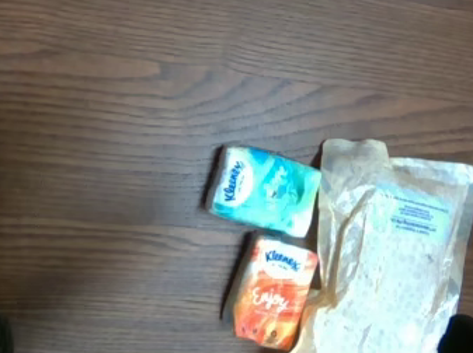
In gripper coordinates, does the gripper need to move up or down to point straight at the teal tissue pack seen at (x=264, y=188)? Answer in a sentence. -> For pointing at the teal tissue pack seen at (x=264, y=188), the required vertical shift in the gripper frame is down.
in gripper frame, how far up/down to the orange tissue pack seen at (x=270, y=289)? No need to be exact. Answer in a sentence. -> The gripper's vertical error to the orange tissue pack seen at (x=270, y=289), expressed in its own frame, is 15 cm down.
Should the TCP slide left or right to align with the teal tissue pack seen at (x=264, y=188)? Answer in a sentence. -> In the photo, the teal tissue pack seen at (x=264, y=188) is found to the right of the gripper.
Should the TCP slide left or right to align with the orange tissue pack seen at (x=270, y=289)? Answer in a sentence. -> In the photo, the orange tissue pack seen at (x=270, y=289) is found to the right of the gripper.
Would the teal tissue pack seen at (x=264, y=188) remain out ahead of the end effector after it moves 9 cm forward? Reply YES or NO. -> YES
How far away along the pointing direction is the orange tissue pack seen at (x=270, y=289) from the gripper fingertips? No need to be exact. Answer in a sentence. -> Projected onto the approach axis, the distance from the fingertips to the orange tissue pack seen at (x=270, y=289) comes to 19 cm.
